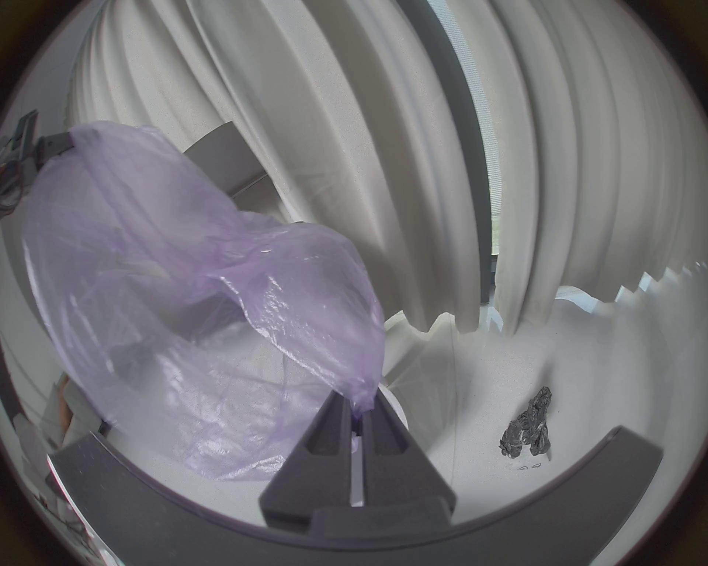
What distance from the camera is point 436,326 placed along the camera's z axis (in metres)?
0.602

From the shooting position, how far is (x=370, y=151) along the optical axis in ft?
0.939

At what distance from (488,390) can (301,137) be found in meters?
0.728

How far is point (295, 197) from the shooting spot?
384 mm

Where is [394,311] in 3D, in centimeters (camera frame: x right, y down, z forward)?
(14.0, 9.6, 64.8)

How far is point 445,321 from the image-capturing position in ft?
1.970

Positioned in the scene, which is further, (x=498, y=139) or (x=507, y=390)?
(x=507, y=390)

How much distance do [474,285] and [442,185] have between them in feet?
0.763

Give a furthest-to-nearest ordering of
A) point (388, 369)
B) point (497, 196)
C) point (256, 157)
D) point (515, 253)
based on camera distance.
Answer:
point (388, 369), point (256, 157), point (497, 196), point (515, 253)

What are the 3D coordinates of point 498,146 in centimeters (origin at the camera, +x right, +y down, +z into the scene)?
(24.2, -23.0, 22.7)

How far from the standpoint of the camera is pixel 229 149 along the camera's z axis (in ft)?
1.291

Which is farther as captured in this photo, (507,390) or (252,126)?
(507,390)

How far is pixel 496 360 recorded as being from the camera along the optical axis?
42.7cm

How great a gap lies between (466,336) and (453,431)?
281mm

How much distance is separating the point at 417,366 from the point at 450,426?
193 millimetres

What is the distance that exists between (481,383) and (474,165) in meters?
0.528

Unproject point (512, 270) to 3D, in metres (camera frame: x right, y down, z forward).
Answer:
(0.347, -0.029, 0.345)

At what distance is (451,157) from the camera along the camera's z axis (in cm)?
24.1

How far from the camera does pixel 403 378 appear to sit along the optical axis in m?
0.509

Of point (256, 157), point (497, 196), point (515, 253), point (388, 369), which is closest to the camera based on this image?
point (515, 253)

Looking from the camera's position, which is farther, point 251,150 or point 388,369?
point 388,369

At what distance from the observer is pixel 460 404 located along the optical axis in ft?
1.280

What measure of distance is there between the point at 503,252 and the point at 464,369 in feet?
1.058
